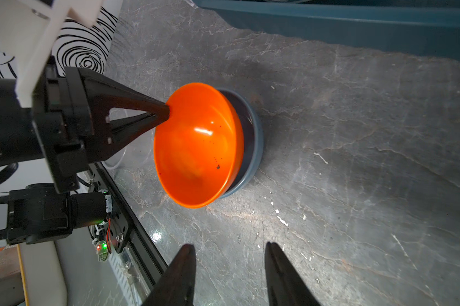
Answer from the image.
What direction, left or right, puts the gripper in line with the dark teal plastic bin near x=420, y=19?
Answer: Right
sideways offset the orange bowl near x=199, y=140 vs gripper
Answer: Left: 3.3 centimeters
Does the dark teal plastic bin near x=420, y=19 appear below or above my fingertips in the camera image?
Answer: Above
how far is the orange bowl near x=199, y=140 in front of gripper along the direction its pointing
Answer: 14.2 centimeters
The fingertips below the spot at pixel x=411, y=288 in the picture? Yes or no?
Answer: No
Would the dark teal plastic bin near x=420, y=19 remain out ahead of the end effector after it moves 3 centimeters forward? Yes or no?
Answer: Yes
